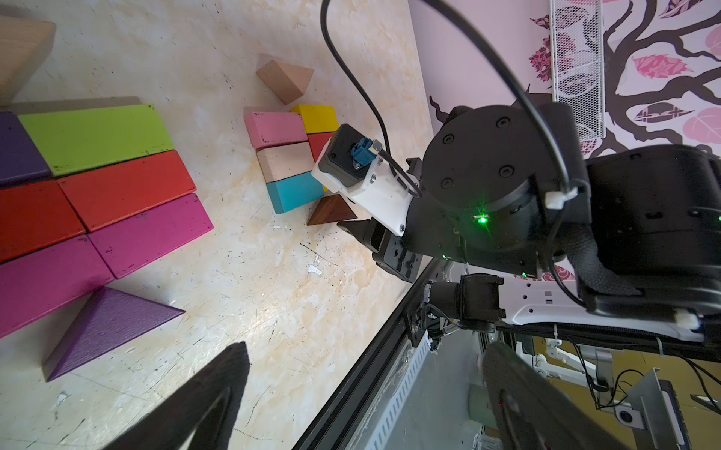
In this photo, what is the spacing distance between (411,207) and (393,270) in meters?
0.056

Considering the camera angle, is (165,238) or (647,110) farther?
(647,110)

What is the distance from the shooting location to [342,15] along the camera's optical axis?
1.267ft

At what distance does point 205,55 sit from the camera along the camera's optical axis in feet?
0.699

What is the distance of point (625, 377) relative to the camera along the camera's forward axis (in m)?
0.680

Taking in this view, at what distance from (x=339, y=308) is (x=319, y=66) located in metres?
0.295

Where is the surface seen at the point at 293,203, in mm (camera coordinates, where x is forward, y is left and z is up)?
(254, 69, 12)

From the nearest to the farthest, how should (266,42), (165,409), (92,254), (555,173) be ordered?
(165,409) < (555,173) < (92,254) < (266,42)

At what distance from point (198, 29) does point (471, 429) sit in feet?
3.038

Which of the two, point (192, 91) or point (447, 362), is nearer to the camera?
point (192, 91)

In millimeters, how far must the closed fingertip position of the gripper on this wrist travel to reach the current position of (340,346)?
238

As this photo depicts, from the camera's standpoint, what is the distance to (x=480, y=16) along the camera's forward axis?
601 millimetres

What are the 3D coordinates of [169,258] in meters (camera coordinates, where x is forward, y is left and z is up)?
(0.179, 0.137, -0.029)

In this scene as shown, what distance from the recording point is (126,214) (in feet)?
0.496

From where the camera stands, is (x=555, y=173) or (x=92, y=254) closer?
(x=555, y=173)

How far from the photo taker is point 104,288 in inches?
5.39

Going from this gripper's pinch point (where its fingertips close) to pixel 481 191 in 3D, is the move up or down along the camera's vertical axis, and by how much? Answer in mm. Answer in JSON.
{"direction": "up", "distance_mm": 61}

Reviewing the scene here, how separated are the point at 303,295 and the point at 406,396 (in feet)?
0.930

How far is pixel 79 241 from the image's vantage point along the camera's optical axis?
135 mm

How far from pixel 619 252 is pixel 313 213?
0.252m

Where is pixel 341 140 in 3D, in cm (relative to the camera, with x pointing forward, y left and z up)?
(18.0, 1.5, 5.1)

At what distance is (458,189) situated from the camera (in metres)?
0.129

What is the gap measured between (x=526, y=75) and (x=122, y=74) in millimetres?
729

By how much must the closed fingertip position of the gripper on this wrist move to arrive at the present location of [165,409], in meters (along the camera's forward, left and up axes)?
(-0.031, 0.051, 0.004)

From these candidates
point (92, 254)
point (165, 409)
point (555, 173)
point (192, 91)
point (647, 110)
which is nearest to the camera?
point (165, 409)

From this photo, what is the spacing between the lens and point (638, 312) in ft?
0.484

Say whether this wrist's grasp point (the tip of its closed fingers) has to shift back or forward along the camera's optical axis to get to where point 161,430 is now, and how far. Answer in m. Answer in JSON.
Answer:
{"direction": "back", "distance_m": 0.036}
